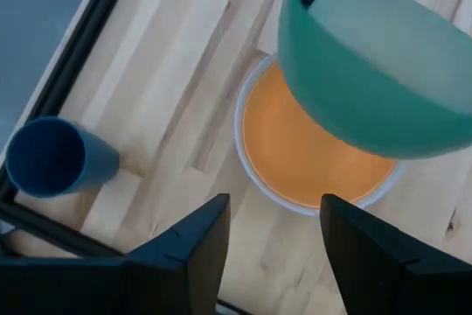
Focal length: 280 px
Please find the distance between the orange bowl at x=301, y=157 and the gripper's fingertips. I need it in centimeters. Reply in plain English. The orange bowl at x=301, y=157 is located 25.2 centimeters from the end effector's fingertips.
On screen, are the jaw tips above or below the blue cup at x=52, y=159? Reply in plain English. The jaw tips appear below the blue cup at x=52, y=159 in the photo.
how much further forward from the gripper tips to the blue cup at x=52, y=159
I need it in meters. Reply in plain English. The forward offset of the blue cup at x=52, y=159 from the gripper's fingertips along the tool axis is 0.203 meters.
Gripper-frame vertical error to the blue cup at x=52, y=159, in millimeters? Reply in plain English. The up/down move of the end effector in its own frame that lines it up with the blue cup at x=52, y=159 is 54 millimeters down.
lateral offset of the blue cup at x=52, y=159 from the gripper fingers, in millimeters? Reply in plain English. To be in line with the blue cup at x=52, y=159, the fingertips should slide 232 millimeters to the left.
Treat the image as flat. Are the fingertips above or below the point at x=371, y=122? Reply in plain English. In the image, the fingertips are below the point at x=371, y=122.
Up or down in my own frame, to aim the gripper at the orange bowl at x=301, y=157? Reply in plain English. In the gripper's frame, pointing straight at the orange bowl at x=301, y=157 requires the gripper to move down.
